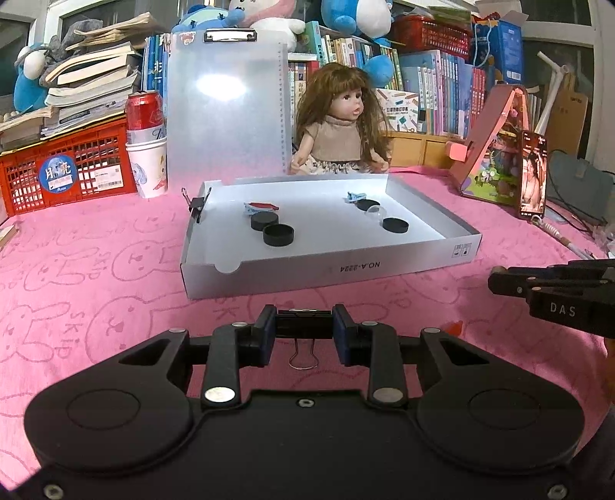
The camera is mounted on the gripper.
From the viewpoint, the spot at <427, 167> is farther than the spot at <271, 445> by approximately 23 inches.
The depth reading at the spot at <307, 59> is 19 inches.
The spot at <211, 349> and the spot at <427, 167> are 26 inches apart.
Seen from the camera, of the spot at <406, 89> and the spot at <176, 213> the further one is the spot at <406, 89>.
